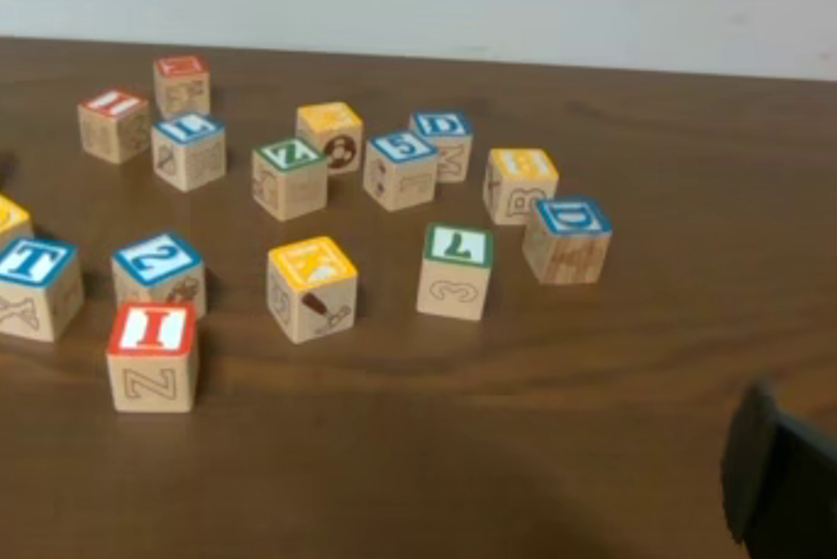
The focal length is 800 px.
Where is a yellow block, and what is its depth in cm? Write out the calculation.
Location: (313, 262)
Edge pixels: (282, 271), (346, 255)
Size in pixels = √((346 - 282)² + (271 - 255)²) = 66 px
Physical size ≈ 2.9 cm
Depth = focal length · physical size / size in pixels = 800 · 2.9 / 66 = 35.2 cm
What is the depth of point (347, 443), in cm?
29.6
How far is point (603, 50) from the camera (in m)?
0.60
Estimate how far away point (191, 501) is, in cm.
27.2
